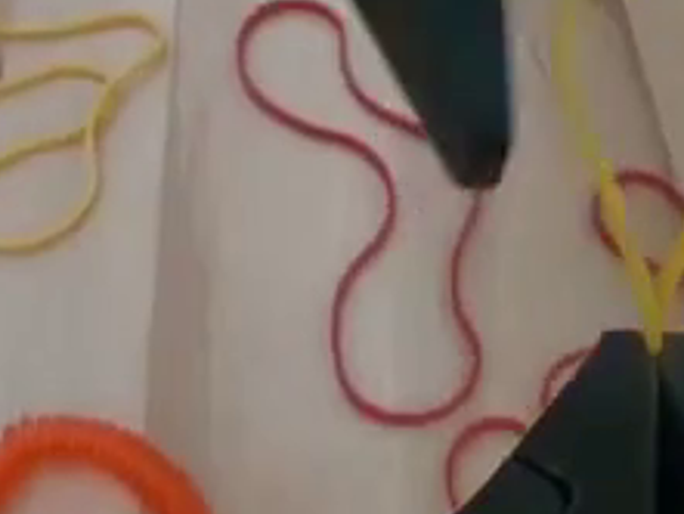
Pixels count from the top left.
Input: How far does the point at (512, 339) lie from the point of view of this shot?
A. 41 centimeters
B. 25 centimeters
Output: B
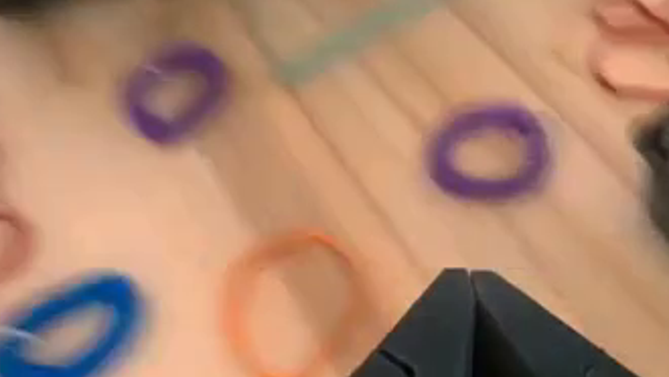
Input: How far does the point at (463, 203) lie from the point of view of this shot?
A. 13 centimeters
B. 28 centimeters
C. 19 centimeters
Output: B
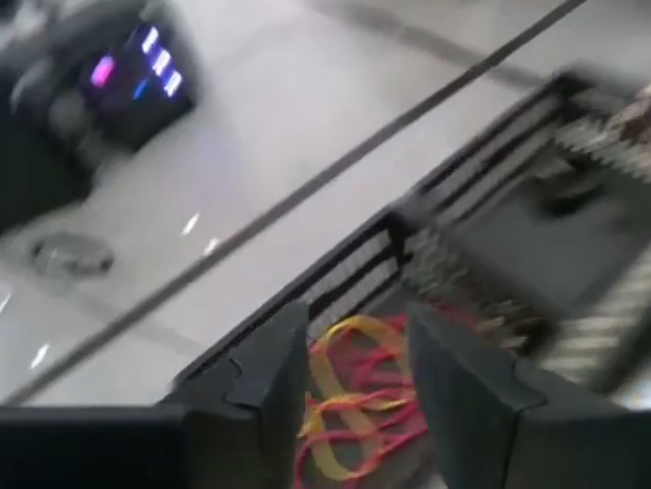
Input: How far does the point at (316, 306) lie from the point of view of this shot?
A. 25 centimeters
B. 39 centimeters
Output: A
